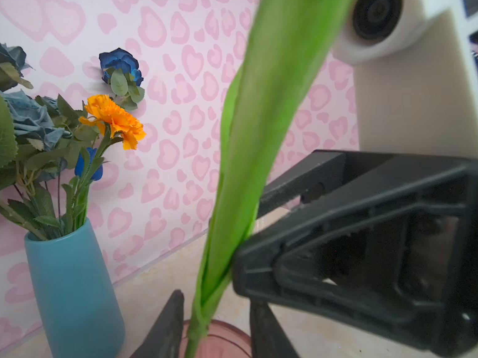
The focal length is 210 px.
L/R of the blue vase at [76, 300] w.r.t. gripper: Left.
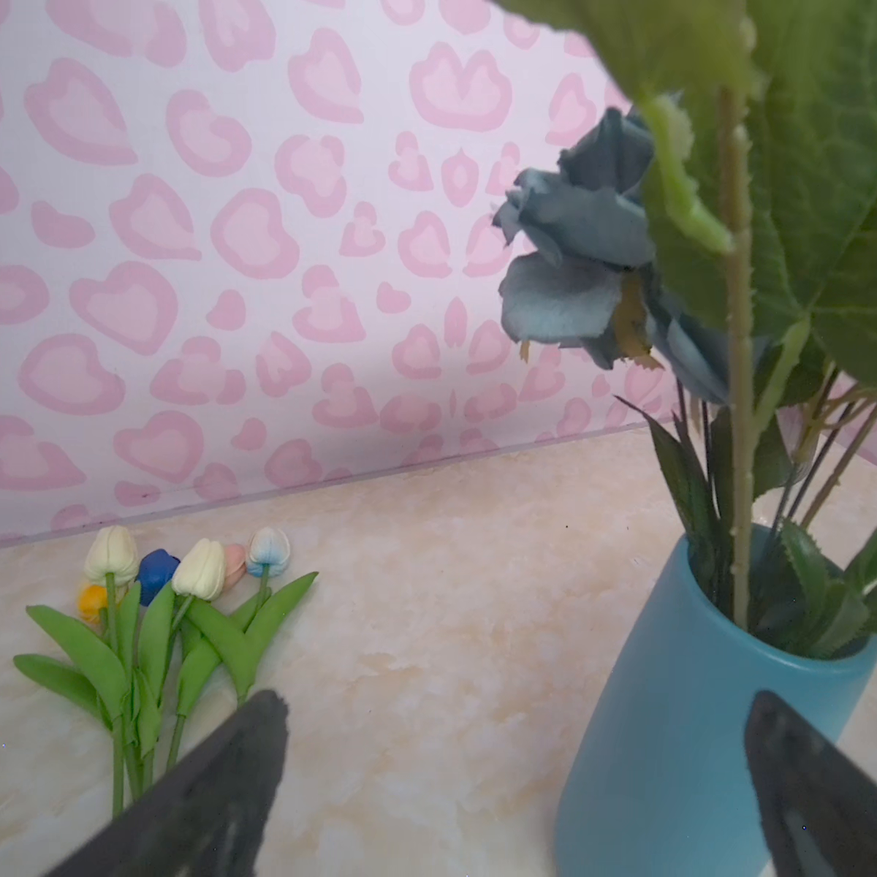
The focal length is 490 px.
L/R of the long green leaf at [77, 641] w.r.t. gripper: Left.
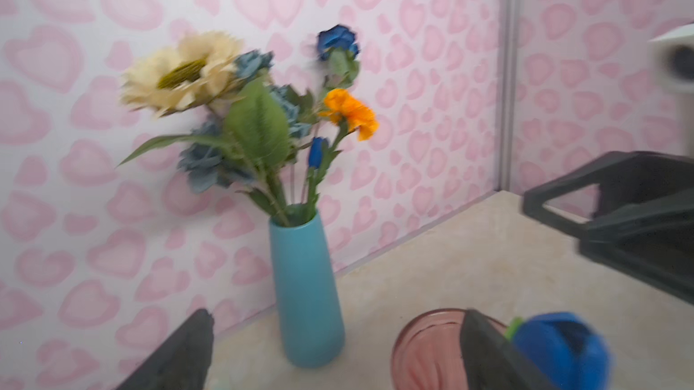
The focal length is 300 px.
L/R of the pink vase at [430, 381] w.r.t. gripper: Right.
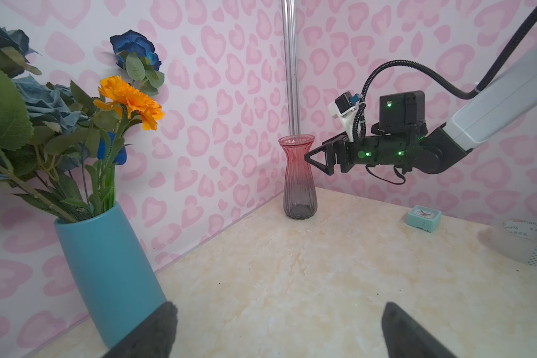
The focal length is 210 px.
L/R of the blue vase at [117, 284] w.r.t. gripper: Left.
